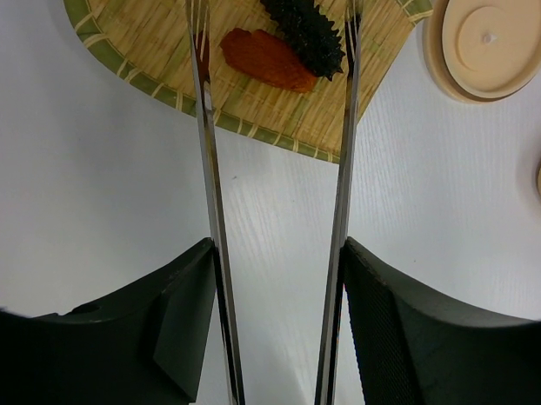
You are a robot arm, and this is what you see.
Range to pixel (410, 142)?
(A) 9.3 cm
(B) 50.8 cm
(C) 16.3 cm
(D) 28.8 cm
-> D
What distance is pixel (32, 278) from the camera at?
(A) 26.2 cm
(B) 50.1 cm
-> A
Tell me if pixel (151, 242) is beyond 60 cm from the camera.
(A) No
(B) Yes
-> A
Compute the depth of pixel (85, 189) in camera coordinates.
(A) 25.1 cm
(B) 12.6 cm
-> A
